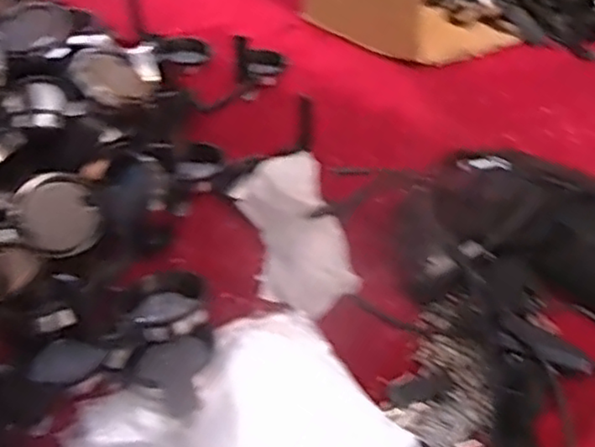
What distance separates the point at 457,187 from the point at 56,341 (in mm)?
371

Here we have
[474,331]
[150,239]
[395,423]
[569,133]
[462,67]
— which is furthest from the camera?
[462,67]

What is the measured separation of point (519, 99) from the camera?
2.735ft

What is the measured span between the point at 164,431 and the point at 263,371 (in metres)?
0.082

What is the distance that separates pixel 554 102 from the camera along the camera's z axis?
32.53 inches

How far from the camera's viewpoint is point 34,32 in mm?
683

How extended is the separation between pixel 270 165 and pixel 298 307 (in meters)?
0.139

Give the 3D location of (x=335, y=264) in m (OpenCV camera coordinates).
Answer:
(0.035, 0.035, 0.583)

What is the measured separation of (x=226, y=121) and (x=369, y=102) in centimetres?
18.5

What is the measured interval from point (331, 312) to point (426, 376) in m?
0.099

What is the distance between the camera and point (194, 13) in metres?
1.009

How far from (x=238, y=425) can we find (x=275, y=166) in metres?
0.243

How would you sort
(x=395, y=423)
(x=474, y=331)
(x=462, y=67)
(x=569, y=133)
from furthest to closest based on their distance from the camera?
(x=462, y=67) → (x=569, y=133) → (x=474, y=331) → (x=395, y=423)

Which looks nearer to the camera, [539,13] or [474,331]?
[474,331]

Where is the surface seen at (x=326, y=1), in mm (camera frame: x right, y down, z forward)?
(44, -312, 927)

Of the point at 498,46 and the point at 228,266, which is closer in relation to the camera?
the point at 228,266

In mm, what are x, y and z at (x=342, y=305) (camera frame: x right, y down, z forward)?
(42, 71, 588)

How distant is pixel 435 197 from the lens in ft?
2.039

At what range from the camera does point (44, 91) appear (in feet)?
2.268

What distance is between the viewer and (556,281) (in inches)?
23.31

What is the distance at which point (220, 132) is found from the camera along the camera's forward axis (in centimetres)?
81.9

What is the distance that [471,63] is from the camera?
0.894 metres

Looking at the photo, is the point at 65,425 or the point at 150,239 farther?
the point at 150,239
